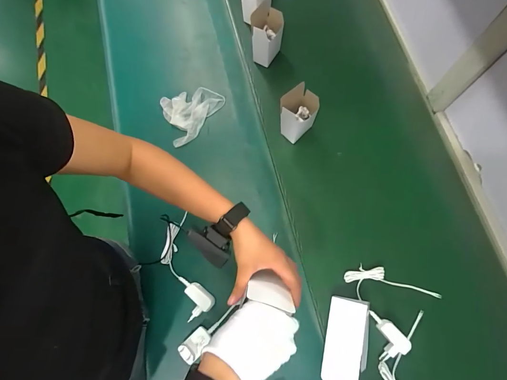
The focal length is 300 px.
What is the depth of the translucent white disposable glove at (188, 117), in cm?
72.3
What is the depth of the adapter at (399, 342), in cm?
57.4
